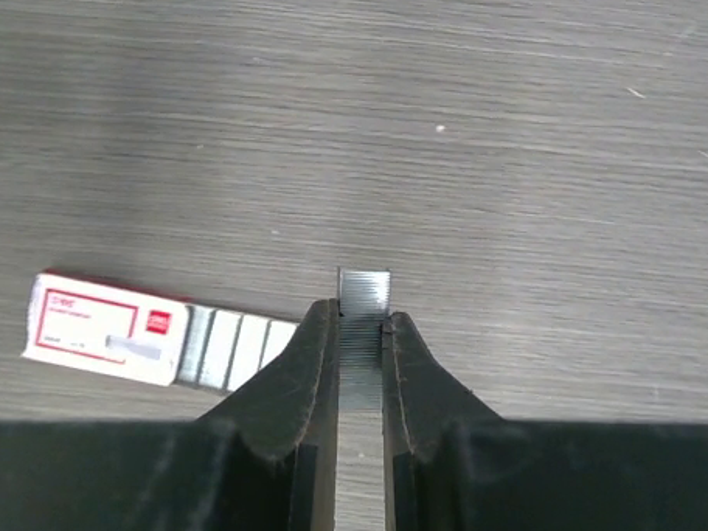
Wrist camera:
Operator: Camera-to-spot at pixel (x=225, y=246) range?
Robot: 11.3 inches.
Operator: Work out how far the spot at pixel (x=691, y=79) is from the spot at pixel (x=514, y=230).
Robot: 4.4 inches.
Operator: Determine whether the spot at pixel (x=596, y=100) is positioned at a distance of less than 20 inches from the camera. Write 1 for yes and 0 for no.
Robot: 1
